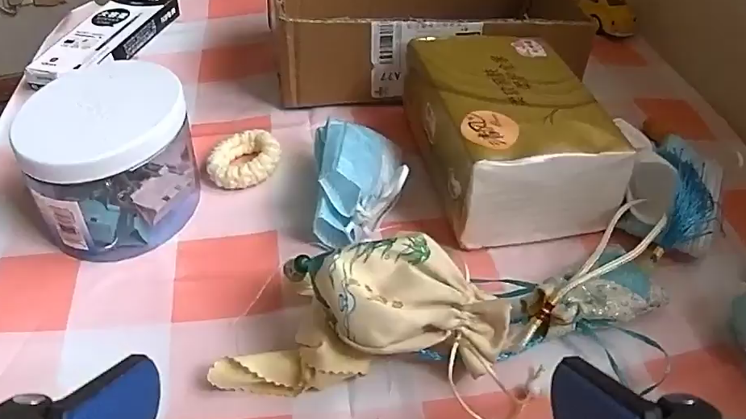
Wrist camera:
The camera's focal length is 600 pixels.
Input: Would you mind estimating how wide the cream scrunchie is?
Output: 0.047 m
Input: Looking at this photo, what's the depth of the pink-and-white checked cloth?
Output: 0.280 m
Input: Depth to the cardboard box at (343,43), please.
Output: 0.376 m
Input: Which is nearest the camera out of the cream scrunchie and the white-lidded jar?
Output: The white-lidded jar
